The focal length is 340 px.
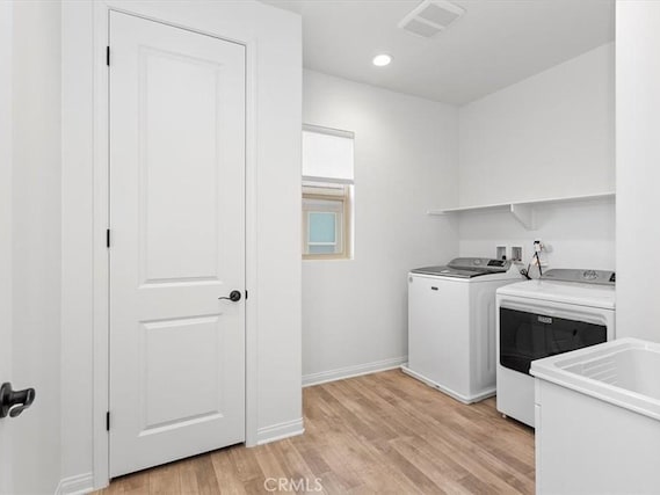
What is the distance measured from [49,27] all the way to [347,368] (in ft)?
9.66

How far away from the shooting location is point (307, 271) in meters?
2.89

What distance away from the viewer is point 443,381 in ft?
9.16

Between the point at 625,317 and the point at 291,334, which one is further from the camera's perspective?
the point at 291,334

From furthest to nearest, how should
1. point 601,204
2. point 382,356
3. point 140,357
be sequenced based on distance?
point 382,356 → point 601,204 → point 140,357

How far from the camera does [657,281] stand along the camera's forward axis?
1461mm

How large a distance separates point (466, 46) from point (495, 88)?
0.86 meters

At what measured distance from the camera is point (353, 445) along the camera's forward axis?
2042mm

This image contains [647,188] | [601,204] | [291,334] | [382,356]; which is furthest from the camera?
[382,356]

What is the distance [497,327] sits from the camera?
2.48 meters

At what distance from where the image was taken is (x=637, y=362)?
1.24m

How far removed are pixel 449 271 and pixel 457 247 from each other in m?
0.95

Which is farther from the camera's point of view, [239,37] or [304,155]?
[304,155]

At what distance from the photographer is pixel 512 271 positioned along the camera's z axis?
2.87 metres

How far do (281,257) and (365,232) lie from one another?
125 centimetres

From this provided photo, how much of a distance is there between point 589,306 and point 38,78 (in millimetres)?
2809

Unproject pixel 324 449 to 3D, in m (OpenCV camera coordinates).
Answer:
(-0.04, 1.19, 2.00)

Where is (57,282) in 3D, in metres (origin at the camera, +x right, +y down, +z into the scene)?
(-1.24, 0.16, 1.51)

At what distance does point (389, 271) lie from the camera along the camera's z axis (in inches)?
130

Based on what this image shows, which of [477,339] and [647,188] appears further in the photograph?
[477,339]

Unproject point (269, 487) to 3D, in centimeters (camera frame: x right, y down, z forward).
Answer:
(-30, 118, 167)

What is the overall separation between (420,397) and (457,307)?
77 cm

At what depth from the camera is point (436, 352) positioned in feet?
9.33
